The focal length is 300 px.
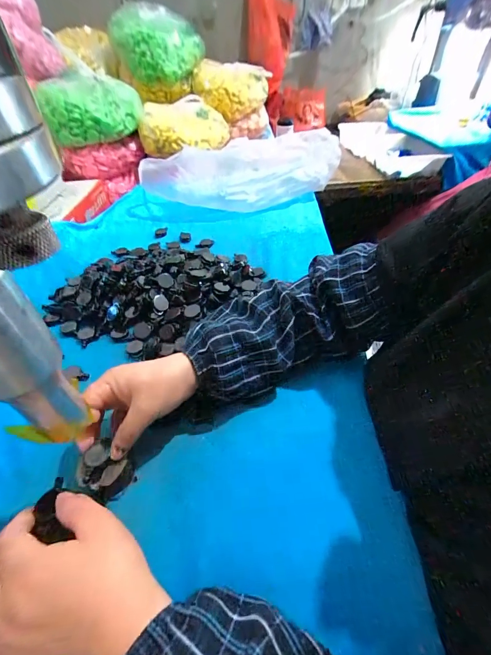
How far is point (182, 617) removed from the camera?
0.18 meters

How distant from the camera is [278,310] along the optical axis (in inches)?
13.30

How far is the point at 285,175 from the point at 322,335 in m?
0.48

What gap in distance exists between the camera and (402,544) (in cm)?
23.9

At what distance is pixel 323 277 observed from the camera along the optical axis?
1.070ft

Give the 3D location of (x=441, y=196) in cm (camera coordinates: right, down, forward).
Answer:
(78.5, -52.4, 119.4)

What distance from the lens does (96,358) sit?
406 mm

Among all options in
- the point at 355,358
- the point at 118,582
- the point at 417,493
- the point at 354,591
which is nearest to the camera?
the point at 118,582

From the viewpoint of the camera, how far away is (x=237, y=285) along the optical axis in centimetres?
47.5

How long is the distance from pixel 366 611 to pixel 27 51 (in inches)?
52.42

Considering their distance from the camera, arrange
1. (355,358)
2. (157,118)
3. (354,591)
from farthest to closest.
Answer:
1. (157,118)
2. (355,358)
3. (354,591)

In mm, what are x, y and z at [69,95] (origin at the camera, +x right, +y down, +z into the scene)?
(-492, -651, 838)

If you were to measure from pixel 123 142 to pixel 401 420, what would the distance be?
1038 mm

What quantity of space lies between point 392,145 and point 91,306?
1473 millimetres

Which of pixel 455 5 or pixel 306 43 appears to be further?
pixel 306 43

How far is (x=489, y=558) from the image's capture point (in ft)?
0.71

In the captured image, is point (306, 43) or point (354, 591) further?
point (306, 43)

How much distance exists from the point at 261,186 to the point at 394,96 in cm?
145.4

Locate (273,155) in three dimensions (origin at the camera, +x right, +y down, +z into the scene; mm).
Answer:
(63, -390, 678)

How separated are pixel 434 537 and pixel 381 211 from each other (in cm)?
126.6

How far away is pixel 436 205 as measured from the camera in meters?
1.20

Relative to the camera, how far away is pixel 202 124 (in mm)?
932

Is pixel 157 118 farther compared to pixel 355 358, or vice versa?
pixel 157 118
